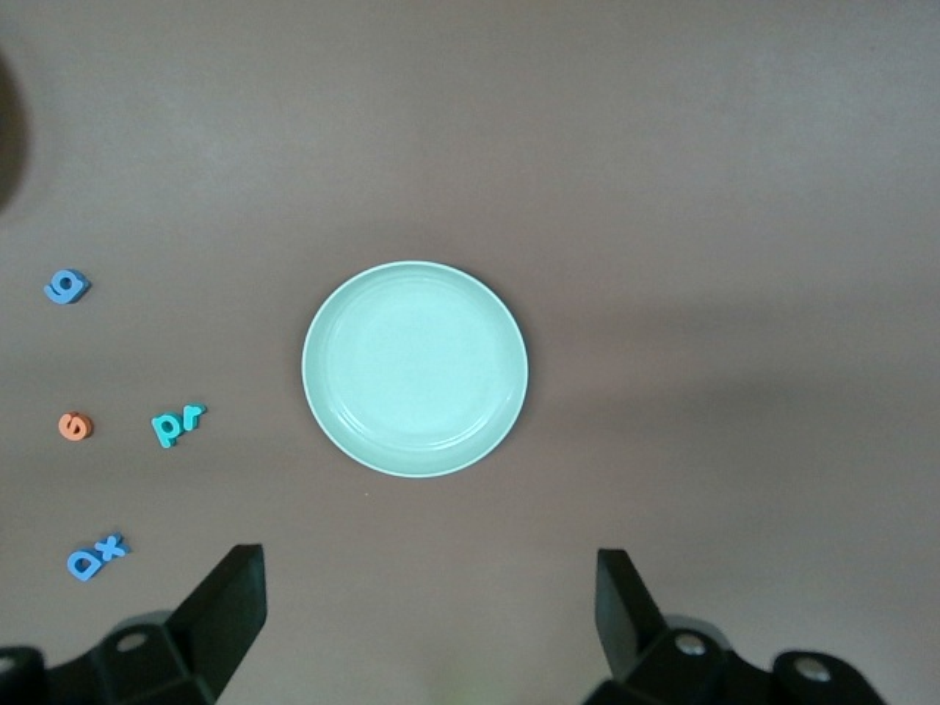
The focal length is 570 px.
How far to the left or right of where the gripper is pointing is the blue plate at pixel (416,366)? Left by 0.038 metres.
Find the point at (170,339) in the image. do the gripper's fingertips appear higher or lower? Lower.
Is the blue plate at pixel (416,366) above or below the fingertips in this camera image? Above.
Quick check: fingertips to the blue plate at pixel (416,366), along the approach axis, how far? About 0.359 metres.
